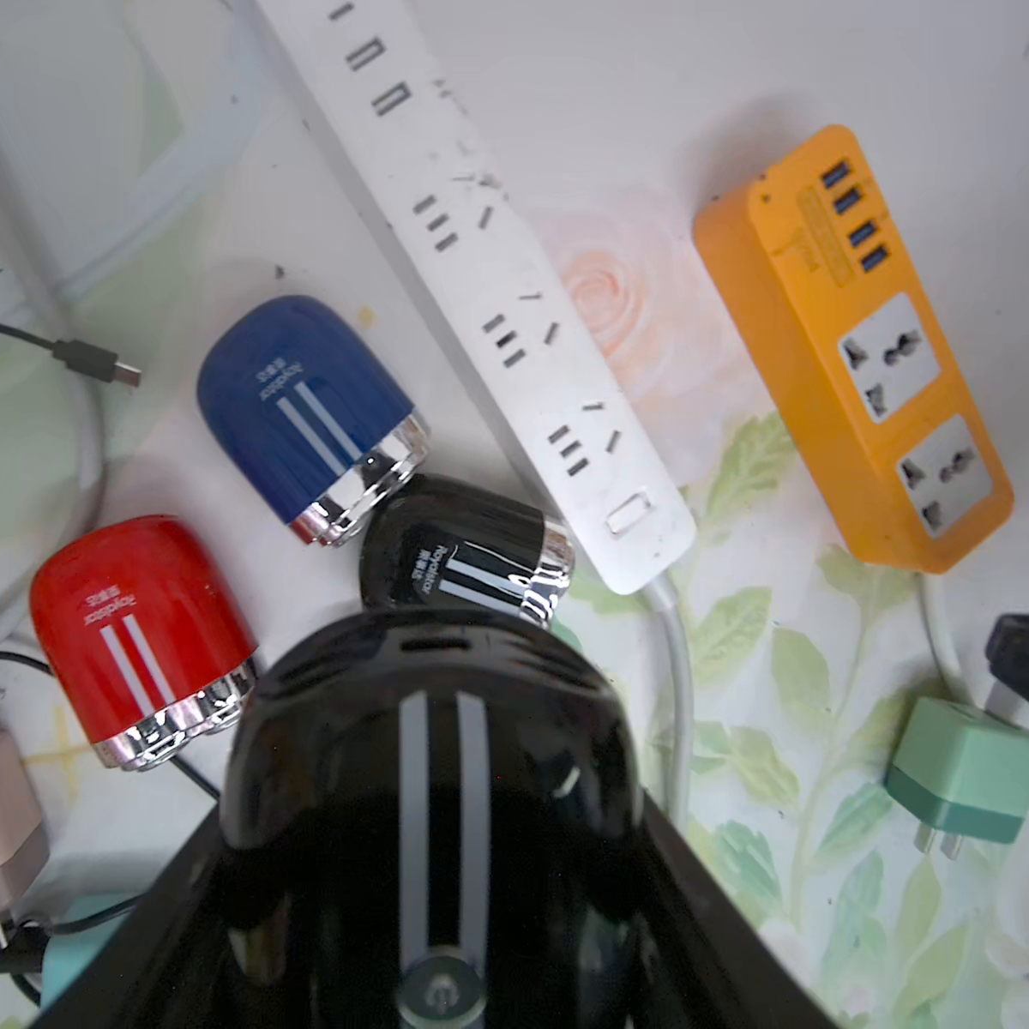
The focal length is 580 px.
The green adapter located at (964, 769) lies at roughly 24 cm from the camera.
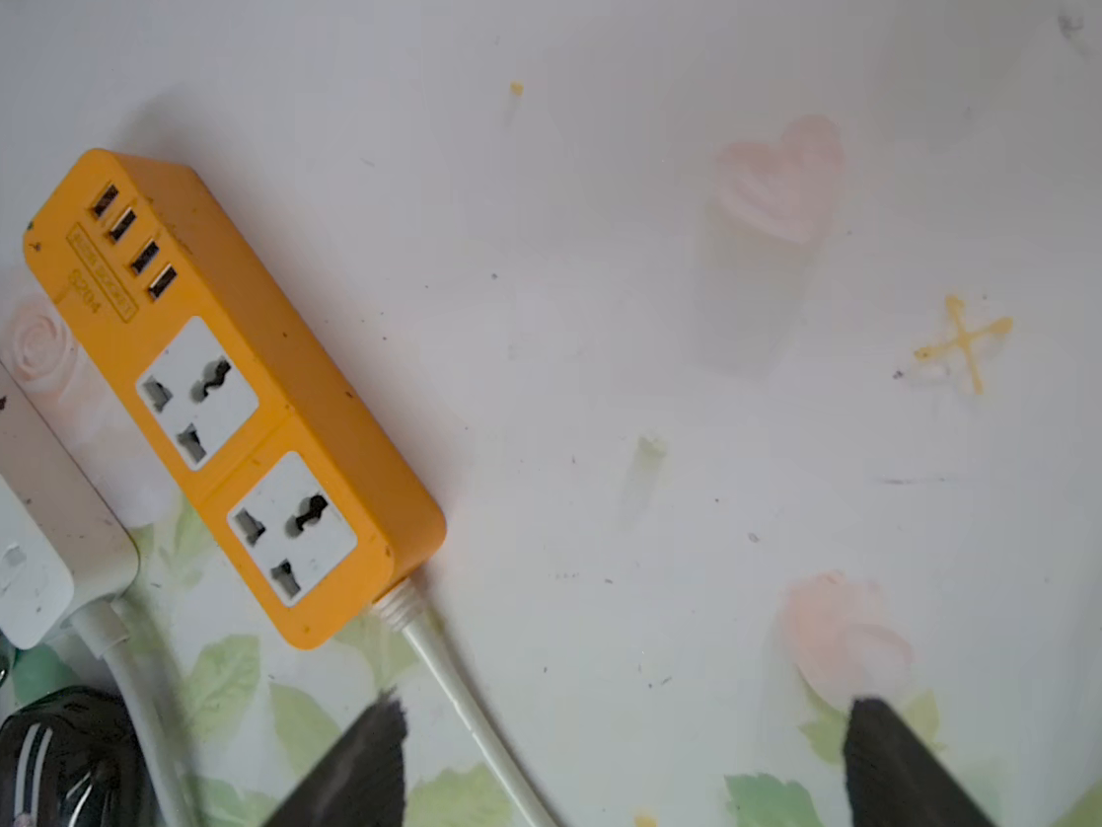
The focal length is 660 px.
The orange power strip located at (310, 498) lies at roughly 21 cm from the camera.
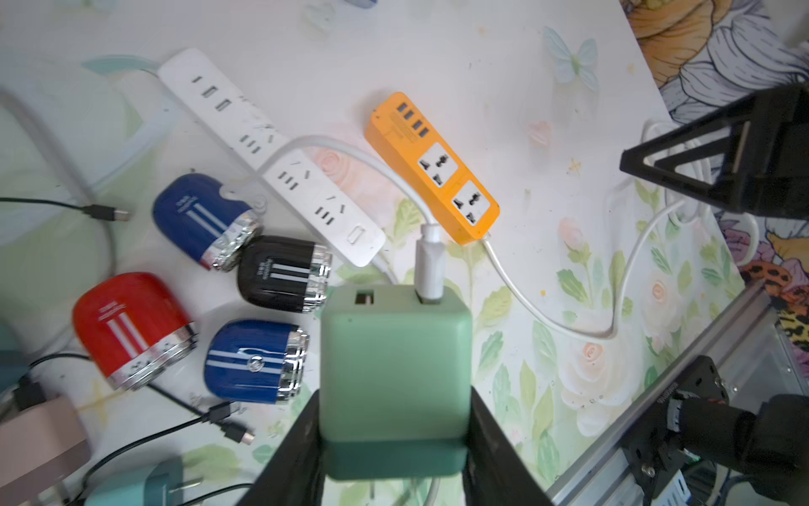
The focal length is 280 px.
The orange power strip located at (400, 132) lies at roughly 28 cm from the camera.
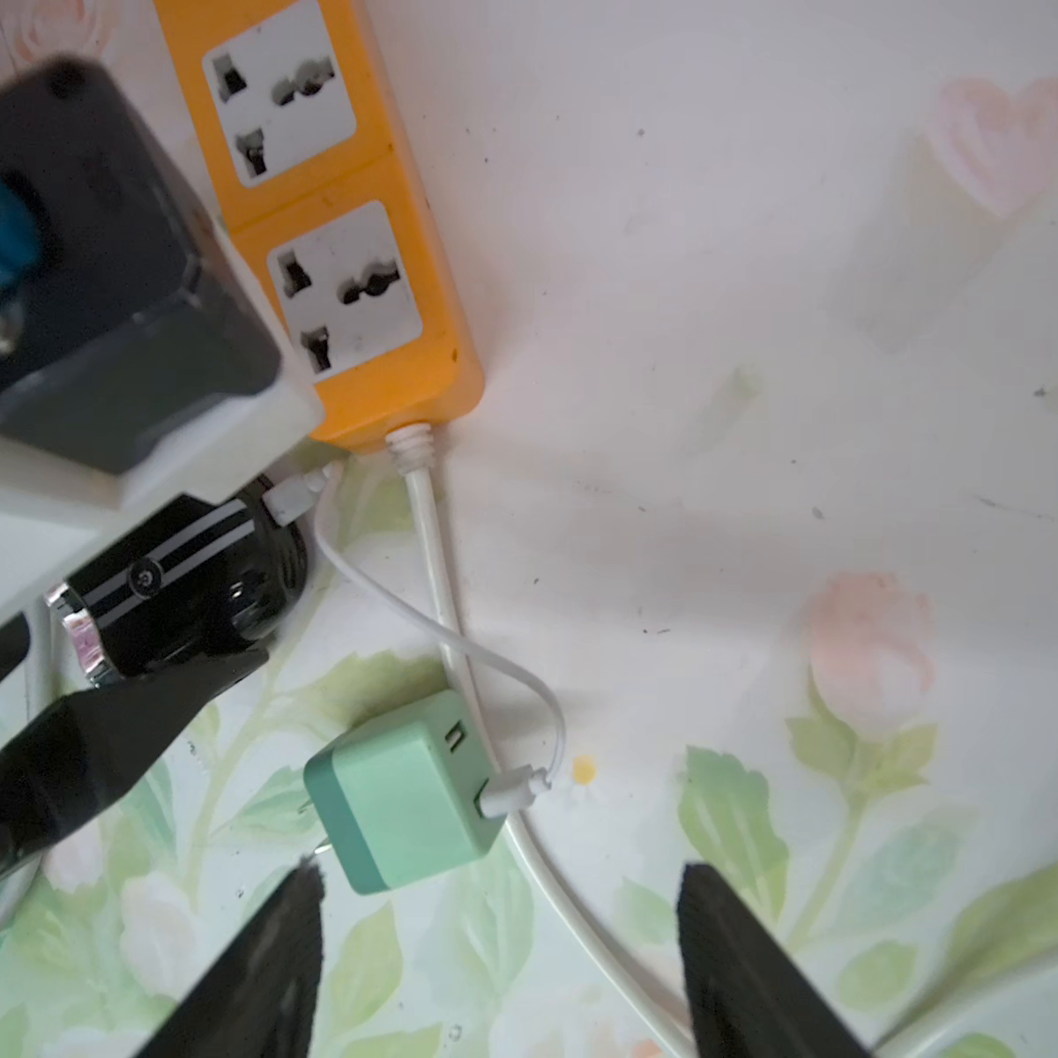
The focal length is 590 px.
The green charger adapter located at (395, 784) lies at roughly 16 cm from the camera.
